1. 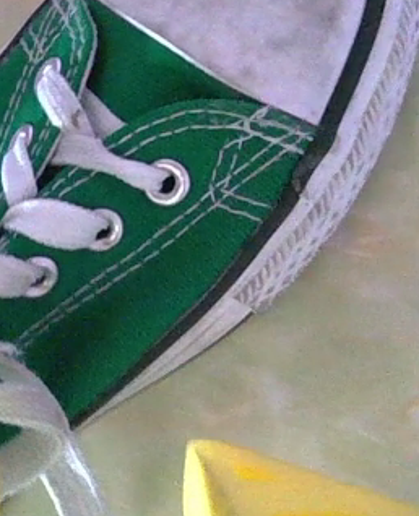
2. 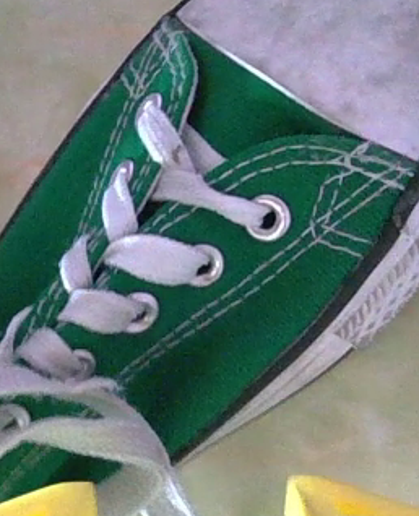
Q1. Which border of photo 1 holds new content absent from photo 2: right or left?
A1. right

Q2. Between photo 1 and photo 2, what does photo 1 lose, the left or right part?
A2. left

